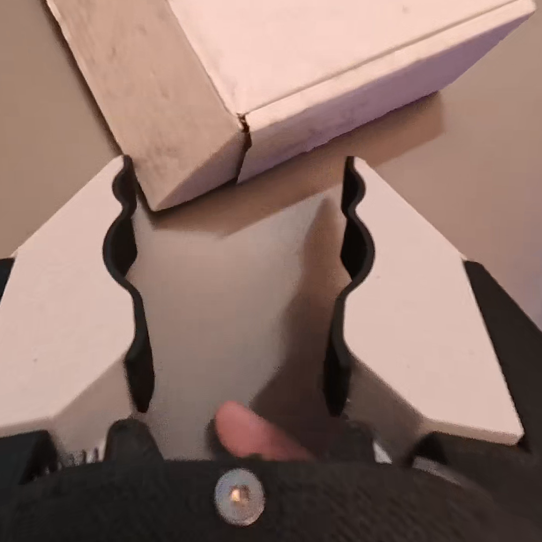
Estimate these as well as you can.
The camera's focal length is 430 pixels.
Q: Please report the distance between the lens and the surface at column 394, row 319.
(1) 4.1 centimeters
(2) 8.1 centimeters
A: 2
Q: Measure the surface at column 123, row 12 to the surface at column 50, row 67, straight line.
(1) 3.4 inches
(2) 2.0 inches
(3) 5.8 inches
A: 2
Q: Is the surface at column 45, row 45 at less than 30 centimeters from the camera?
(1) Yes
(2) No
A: 1
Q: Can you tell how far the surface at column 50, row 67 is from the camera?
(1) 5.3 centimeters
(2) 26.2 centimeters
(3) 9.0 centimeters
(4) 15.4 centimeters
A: 4
